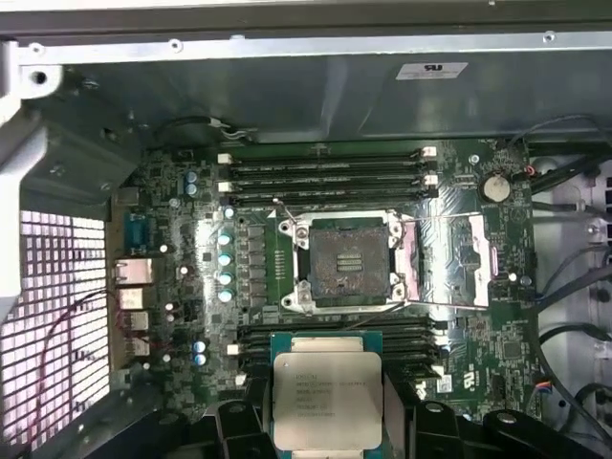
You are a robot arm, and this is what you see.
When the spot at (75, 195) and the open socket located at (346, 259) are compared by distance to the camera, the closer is the spot at (75, 195).
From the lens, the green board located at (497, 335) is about 28.7 cm away.
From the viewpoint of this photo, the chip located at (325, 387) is 15.0 cm away.
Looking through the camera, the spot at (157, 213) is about 28.5 cm away.
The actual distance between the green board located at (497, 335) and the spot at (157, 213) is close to 27.5 cm.
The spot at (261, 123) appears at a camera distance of 25.0 cm.
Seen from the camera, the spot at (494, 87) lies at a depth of 20.1 cm.
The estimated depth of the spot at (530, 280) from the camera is 28.6 cm.
